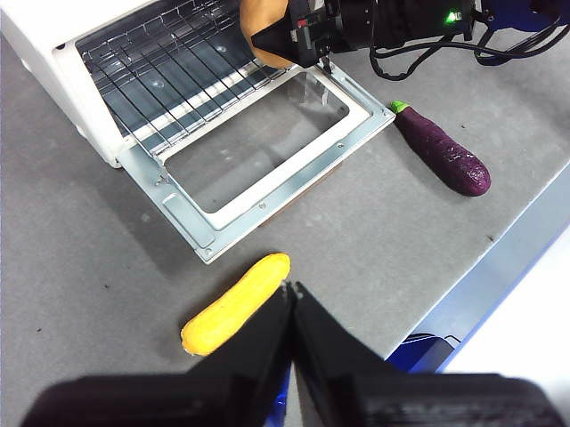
> From the camera's point of view, is the tan potato near (260, 27) more than 40 inches away?
No
> Which of these two is further from the camera: the yellow corn cob near (234, 303), the dark purple sweet potato near (443, 151)?
The dark purple sweet potato
> distance camera the spot at (346, 159)
Roughly is fine.
20 inches
> the camera and the spot at (259, 151) more than 10 inches apart?
Yes
